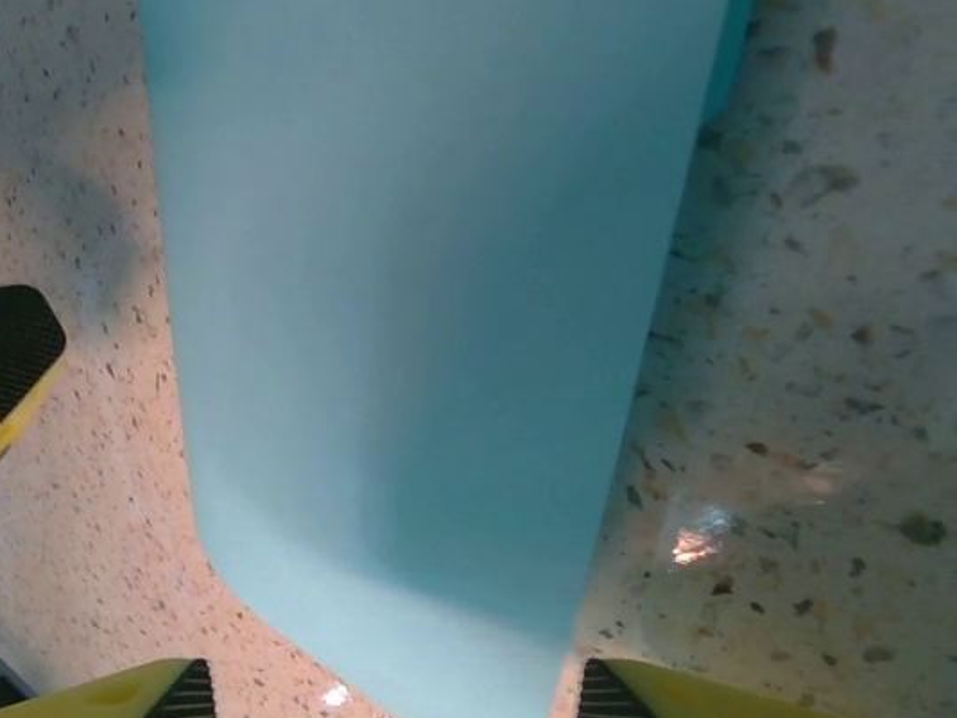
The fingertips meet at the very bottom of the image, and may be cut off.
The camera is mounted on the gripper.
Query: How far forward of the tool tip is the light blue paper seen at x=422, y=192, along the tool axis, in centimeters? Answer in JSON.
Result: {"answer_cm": 3.6}
